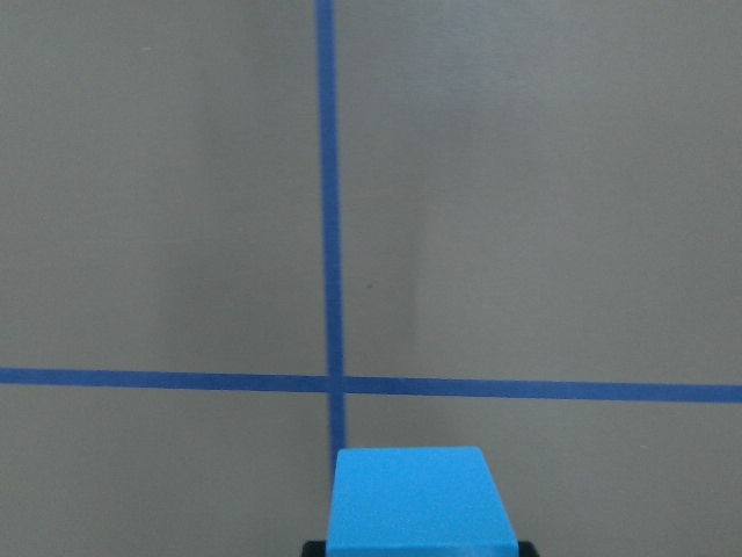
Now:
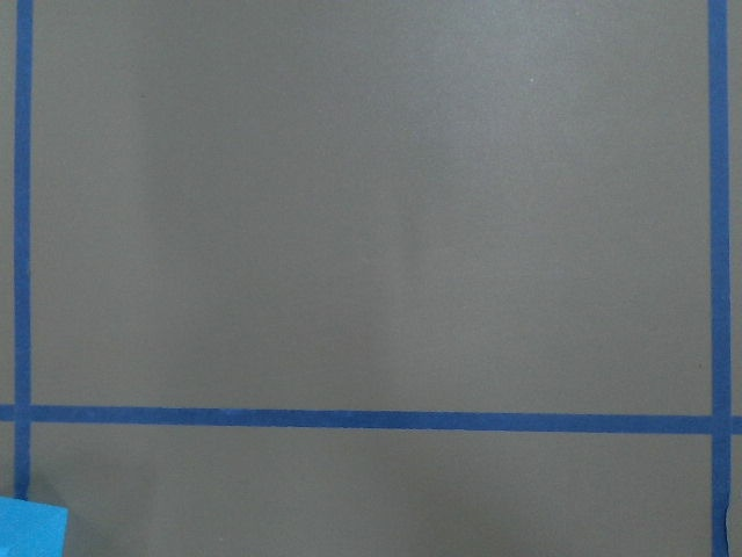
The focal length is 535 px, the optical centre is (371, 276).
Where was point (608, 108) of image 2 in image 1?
[216, 77]
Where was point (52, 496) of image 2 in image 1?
out of view
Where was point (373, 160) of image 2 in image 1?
[2, 132]
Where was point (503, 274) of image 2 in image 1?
[124, 242]
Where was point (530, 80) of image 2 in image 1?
[142, 49]
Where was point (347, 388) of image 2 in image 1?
out of view
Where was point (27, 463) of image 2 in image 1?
out of view
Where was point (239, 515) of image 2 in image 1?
out of view
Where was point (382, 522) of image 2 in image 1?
[30, 467]
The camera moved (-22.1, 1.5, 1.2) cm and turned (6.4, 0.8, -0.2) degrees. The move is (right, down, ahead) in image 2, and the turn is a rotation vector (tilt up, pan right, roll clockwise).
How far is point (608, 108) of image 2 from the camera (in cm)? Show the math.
Same point in image 1: (216, 77)
Lens distortion: small
Without the rotation = (216, 77) rotated by (-6.4, -0.8, 0.2) degrees = (214, 141)
Parallax in x = 214 - 608 = -394 px
Pixels from centre = 214 - 371 = -157 px
Depth = (focal length * move right - pixels from centre * move ahead) / parallax = (535 * (-22.1) - (-157) * 1.2) / (-394) = (-11823.5 - (-188.4)) / (-394) = -11635.1 / (-394) = 29.5 cm
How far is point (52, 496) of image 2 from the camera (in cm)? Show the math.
Same point in image 1: out of view, so can't triangulate
Estimated depth ~ 31.1 cm
